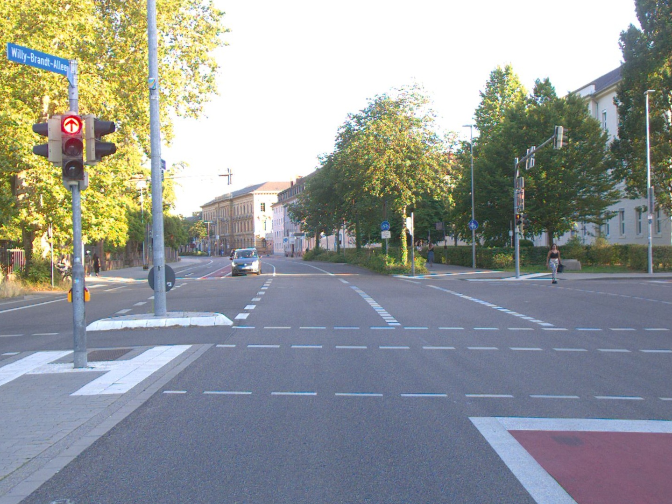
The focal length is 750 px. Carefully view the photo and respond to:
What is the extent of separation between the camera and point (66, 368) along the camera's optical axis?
9963mm

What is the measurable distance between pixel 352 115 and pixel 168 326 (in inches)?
1432

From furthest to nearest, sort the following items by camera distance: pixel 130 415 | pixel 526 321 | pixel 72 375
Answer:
1. pixel 526 321
2. pixel 72 375
3. pixel 130 415

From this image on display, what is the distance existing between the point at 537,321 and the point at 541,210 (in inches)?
1150

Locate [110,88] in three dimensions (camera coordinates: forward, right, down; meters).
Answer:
(36.56, -10.98, -7.61)

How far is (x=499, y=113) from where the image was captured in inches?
2138

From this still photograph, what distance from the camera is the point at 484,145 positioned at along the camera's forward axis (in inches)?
1907

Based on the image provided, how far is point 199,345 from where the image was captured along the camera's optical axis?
1200 cm

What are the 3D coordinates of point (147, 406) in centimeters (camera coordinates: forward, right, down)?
(736, -184, 144)

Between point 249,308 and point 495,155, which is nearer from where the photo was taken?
point 249,308

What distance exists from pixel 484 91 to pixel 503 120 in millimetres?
8290

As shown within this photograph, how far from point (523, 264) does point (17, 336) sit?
34938 millimetres

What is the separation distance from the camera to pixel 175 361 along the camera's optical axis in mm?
10268

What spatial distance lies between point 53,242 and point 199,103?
37.2ft

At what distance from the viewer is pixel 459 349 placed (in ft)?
38.7

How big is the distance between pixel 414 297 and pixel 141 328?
34.7 feet

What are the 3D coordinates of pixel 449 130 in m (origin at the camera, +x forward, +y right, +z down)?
(41.47, 6.27, -6.38)

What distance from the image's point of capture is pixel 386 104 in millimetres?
43443

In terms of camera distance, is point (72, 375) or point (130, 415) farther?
point (72, 375)

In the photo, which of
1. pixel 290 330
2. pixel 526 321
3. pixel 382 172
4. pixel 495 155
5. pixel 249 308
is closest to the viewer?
pixel 290 330

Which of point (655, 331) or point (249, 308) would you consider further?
point (249, 308)

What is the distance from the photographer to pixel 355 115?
169ft

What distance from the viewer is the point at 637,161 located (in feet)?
137
